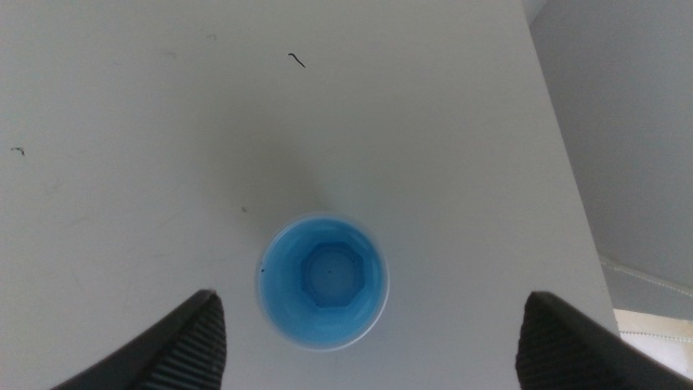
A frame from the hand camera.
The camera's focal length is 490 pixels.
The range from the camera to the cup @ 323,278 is 13.4 in.
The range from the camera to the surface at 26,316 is 14.0 in.
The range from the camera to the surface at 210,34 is 14.8 in.
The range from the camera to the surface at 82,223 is 14.3 in.
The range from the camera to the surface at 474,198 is 13.6 in.
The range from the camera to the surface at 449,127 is 13.9 in.
